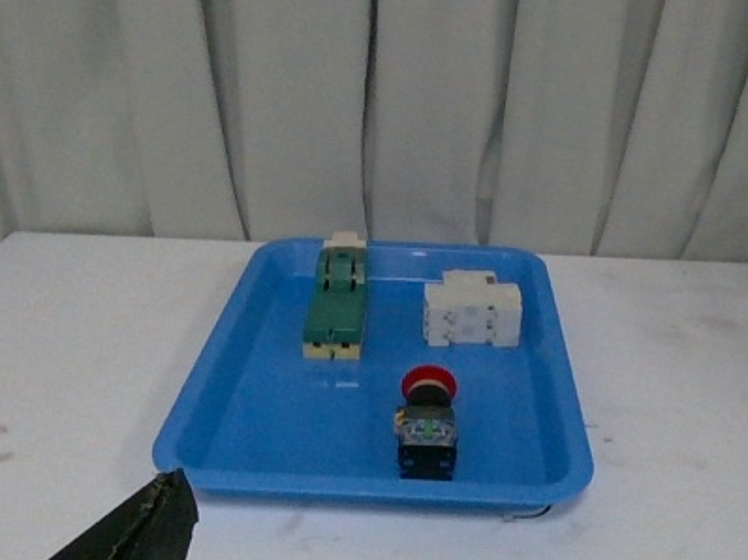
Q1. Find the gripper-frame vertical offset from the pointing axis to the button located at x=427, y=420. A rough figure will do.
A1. 21 centimetres down

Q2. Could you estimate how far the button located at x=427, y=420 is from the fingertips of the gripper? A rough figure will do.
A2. 37 centimetres

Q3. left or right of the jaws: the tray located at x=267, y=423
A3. Left

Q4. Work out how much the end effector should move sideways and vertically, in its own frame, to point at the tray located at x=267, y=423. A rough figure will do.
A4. 11 centimetres left / 24 centimetres down

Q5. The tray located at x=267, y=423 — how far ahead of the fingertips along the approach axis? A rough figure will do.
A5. 33 centimetres

